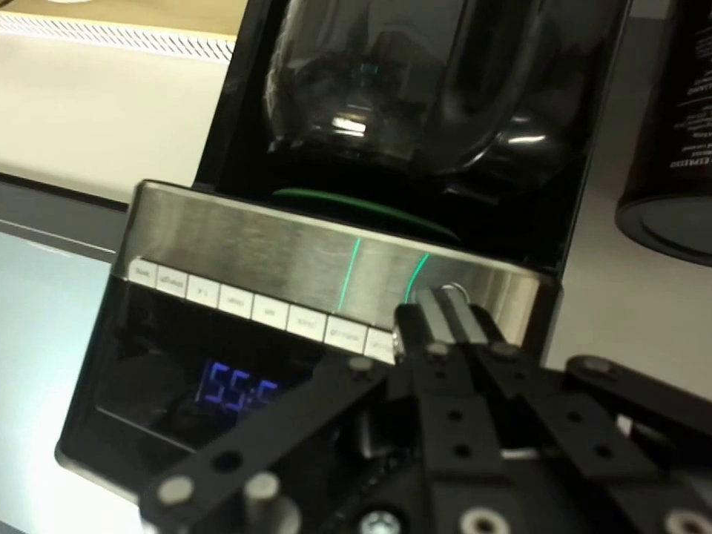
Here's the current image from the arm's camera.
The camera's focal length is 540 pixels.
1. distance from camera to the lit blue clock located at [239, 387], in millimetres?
Approximately 214 mm.
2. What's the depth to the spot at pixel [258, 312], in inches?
Approximately 8.4 in.
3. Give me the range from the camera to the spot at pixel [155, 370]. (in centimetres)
Approximately 22.7 cm.
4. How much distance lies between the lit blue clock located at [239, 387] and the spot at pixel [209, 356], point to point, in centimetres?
Approximately 1.8 cm.
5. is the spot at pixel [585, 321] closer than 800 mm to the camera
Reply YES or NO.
YES.
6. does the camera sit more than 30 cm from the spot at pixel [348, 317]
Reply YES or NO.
NO.
